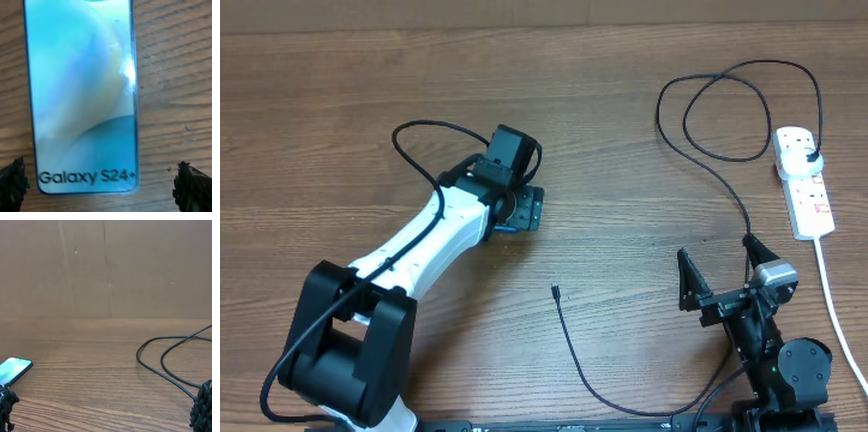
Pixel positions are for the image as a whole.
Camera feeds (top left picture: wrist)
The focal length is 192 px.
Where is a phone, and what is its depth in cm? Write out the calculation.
Location: (82, 93)
Edges: (30, 98), (136, 94)
Apparent size = √((136 - 30)² + (98 - 94)²) = 106 px
Real size ≈ 7.3 cm
Distance = focal length × real size / apparent size = 192 × 7.3 / 106 = 13.2 cm
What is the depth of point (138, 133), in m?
0.14
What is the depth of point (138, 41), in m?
0.14
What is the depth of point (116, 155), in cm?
13.4
